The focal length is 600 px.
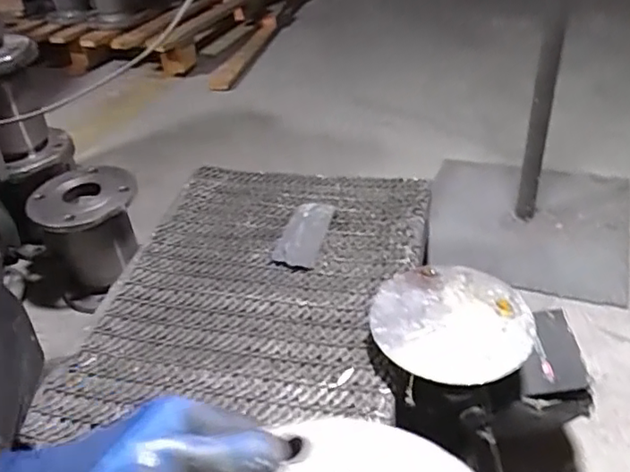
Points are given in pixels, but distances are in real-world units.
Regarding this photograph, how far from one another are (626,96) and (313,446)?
141.5 centimetres

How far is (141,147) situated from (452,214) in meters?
0.76

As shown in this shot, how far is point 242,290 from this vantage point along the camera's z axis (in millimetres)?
771

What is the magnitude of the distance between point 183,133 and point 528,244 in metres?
0.83

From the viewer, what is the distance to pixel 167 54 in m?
1.65

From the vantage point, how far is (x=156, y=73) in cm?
175.3

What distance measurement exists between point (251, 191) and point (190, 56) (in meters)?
0.90

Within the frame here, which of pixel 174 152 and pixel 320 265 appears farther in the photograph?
pixel 174 152

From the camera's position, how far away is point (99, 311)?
75.9cm

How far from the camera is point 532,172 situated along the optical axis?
104.8 centimetres

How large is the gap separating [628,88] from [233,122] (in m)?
0.95

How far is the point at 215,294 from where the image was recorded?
77.0 cm

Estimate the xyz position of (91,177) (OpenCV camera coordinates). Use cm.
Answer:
(-37.7, -9.9, 99.9)

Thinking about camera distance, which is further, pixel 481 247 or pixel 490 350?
pixel 481 247

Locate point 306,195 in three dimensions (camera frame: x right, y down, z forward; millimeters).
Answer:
(-13, -62, 914)

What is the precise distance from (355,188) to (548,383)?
0.40m

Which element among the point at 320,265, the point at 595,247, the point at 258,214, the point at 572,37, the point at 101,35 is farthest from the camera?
the point at 101,35

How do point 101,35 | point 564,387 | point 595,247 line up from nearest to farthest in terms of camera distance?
point 564,387 → point 595,247 → point 101,35

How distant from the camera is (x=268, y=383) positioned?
64.9 cm

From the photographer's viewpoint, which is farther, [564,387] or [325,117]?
[325,117]

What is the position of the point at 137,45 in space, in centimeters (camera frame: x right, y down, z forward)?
(-50.8, -54.6, 169.3)

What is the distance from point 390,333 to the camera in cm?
63.0

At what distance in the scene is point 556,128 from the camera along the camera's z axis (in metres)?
1.50
